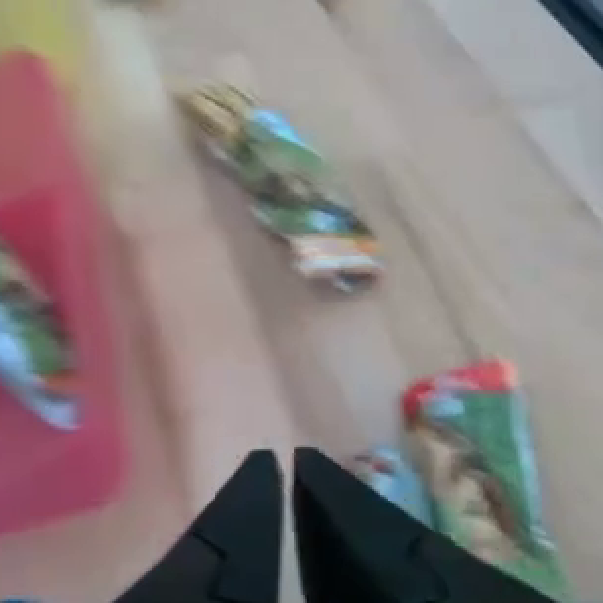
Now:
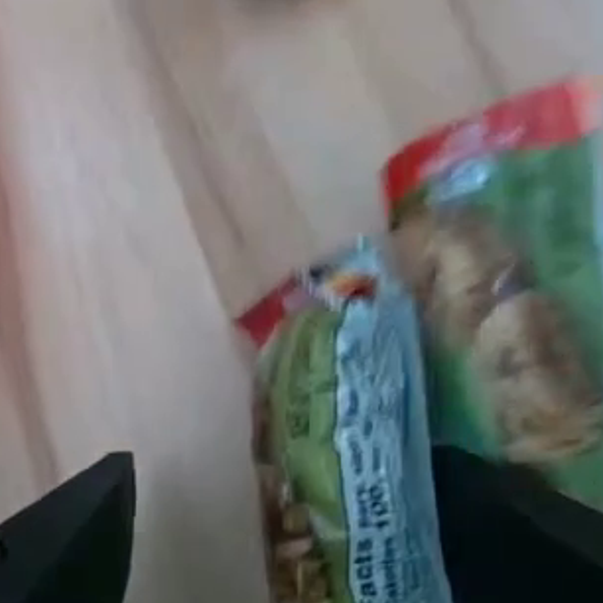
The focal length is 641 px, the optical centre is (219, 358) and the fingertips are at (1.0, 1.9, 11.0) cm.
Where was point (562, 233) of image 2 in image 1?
[498, 441]
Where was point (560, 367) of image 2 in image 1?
[499, 513]
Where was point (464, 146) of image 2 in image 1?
[444, 394]
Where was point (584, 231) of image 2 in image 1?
[509, 440]
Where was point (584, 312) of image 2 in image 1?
[513, 484]
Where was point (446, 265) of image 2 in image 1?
[436, 453]
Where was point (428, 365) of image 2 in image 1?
[431, 508]
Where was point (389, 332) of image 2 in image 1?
[397, 493]
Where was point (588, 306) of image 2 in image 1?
[515, 481]
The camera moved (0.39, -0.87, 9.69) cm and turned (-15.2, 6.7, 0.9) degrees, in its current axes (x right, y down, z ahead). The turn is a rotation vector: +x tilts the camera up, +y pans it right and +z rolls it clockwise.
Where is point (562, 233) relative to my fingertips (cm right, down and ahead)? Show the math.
Match in image 1: (498, 441)
Lens distortion: small
Without the rotation = (498, 441) rotated by (15.2, -6.7, -0.9) degrees = (413, 266)
Parallax in x = 413 − 562 = -149 px
Pixels from centre = 413 − 219 = 194 px
Depth = (focal length × move right − pixels from centre × move ahead) ÷ parallax = (641 × 0.39 − 194 × 9.69) ÷ (-149) = (249.99 − 1879.86) ÷ (-149) = -1629.87 ÷ (-149) = 10.9 cm
Right of the camera = (x − centre x) × depth ÷ focal length = (562 − 219) × 10.9 ÷ 641 = 5.8 cm
Down from the camera = (y − centre y) × depth ÷ focal length = (233 − 358) × 10.9 ÷ 641 = -2.1 cm
From the fingertips = (right, down, depth) − fingertips = (5.8, -2.1, 10.9) − (1.0, 1.9, 11.0) = (4.8, -4.0, -0.1) cm
Between the fingers? no
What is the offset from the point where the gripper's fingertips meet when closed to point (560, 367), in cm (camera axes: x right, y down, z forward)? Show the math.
Match in image 1: (499, 513)
Lens distortion: small
Without the rotation = (499, 513) rotated by (15.2, -6.7, -0.9) degrees = (408, 334)
Parallax in x = 408 − 560 = -152 px
Pixels from centre = 408 − 219 = 189 px
Depth = (focal length × move right − pixels from centre × move ahead) ÷ parallax = (641 × 0.39 − 189 × 9.69) ÷ (-152) = (249.99 − 1831.41) ÷ (-152) = -1581.42 ÷ (-152) = 10.4 cm
Right of the camera = (x − centre x) × depth ÷ focal length = (560 − 219) × 10.4 ÷ 641 = 5.5 cm
Down from the camera = (y − centre y) × depth ÷ focal length = (367 − 358) × 10.4 ÷ 641 = 0.1 cm
From the fingertips = (right, down, depth) − fingertips = (5.5, 0.1, 10.4) − (1.0, 1.9, 11.0) = (4.5, -1.8, -0.6) cm
Between the fingers? no
